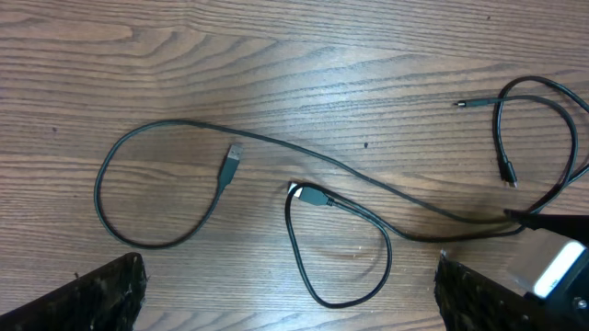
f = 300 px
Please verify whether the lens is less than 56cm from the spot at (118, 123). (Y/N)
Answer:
Y
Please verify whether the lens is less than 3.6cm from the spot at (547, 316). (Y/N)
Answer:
N
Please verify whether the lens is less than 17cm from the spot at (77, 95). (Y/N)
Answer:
N
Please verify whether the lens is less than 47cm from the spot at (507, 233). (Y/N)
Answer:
Y
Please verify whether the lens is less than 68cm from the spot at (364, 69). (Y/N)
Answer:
Y
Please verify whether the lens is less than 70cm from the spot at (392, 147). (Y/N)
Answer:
Y
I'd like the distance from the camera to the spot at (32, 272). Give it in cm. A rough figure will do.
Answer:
30cm
